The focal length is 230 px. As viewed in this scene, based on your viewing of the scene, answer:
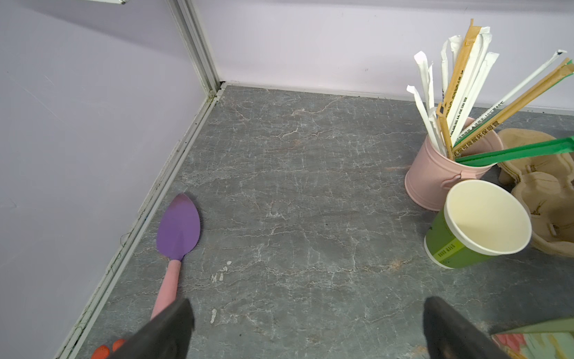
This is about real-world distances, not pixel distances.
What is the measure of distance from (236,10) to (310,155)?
33.7cm

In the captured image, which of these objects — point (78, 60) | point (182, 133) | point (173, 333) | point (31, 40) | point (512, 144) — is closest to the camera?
point (173, 333)

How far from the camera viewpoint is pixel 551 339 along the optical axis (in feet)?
0.693

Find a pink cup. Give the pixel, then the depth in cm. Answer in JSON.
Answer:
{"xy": [434, 177], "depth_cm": 33.0}

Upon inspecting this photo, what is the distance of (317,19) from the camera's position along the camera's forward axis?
0.484m

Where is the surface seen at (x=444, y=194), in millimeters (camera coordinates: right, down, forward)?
(237, 21, 334)

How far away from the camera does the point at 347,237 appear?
14.68 inches

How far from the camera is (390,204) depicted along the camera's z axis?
1.295ft

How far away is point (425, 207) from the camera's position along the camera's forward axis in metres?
0.381

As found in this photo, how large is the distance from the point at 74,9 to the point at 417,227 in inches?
23.29

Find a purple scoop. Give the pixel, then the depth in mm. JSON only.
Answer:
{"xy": [178, 227], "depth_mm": 409}

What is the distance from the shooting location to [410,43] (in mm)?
471

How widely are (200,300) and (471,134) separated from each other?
1.490 ft

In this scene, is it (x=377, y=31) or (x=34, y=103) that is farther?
(x=377, y=31)

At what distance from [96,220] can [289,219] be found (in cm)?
32.7

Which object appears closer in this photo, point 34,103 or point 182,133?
point 34,103

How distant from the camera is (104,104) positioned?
410mm

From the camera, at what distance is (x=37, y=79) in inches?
12.82

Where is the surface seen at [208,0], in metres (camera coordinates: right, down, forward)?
(-0.165, -0.356, 0.512)

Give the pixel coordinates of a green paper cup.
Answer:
(470, 234)
